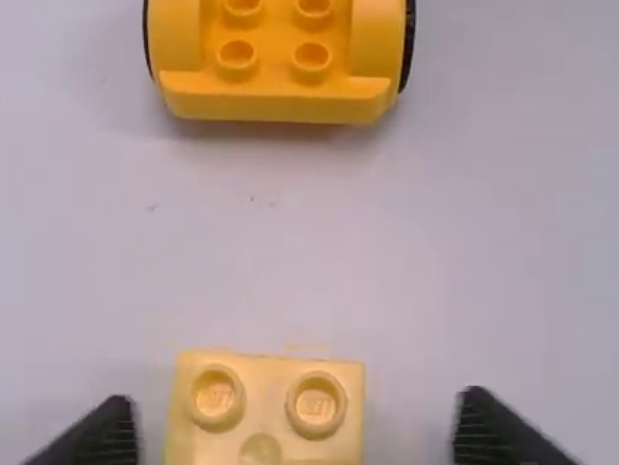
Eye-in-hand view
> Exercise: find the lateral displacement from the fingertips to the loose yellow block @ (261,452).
Left by 0.6 cm.
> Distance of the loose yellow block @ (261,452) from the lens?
Approx. 8.8 cm.
